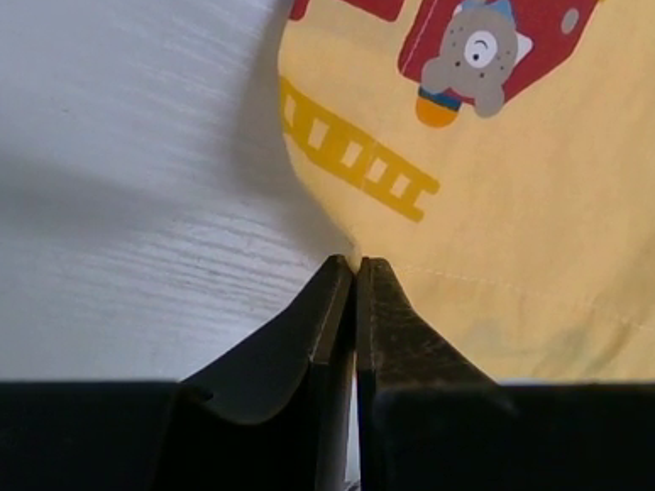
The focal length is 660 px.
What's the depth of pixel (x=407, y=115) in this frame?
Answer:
16.2 centimeters
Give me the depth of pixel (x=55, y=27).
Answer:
12.9 centimeters
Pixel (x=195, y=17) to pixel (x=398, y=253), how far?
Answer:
8.1 centimeters
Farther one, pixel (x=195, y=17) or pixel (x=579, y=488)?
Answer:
pixel (x=195, y=17)
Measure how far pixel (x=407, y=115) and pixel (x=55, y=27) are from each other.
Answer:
8.0 centimeters
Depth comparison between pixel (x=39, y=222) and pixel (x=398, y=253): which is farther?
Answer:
pixel (x=398, y=253)
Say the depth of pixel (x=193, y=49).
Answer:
13.9 centimeters
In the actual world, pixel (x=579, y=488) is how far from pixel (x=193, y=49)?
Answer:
12.7 centimeters
